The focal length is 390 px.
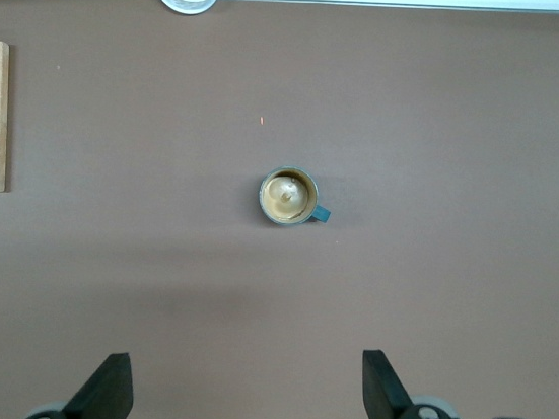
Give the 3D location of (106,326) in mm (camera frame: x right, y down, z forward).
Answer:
(-286, 193, 638)

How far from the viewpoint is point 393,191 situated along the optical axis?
2.105 ft

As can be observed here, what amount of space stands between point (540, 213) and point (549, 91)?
0.651ft

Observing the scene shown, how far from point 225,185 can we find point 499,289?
481 millimetres

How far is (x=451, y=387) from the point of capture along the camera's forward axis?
64.5 cm

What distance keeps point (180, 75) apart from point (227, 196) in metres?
0.21

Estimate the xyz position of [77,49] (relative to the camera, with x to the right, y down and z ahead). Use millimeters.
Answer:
(-329, -261, 634)

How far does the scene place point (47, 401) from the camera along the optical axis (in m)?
0.64

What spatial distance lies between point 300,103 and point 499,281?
437 mm

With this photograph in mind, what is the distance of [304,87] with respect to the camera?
63.8cm

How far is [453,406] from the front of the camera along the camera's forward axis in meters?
0.65

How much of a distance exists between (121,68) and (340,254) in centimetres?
46.8

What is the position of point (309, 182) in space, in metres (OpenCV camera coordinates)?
(0.046, -0.042, 0.602)

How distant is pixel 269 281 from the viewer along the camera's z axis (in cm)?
64.1

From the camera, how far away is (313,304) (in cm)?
64.2

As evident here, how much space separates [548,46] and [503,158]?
19.5 cm

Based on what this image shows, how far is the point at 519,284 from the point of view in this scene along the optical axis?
64.5 centimetres

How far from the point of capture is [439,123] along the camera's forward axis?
641 millimetres
